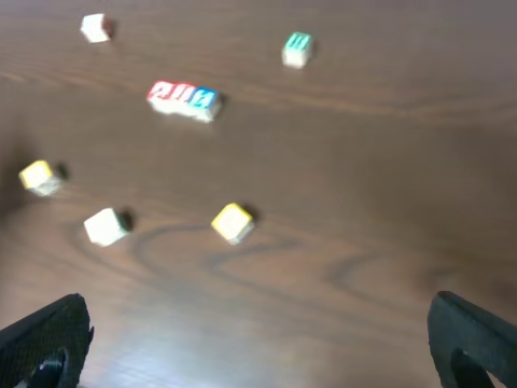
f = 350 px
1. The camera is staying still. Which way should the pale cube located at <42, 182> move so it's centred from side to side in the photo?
right
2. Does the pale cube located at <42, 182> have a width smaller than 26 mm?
no
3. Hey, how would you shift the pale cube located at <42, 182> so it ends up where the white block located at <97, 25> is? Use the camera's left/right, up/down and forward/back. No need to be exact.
27 mm to the right, then 251 mm up, then 98 mm forward
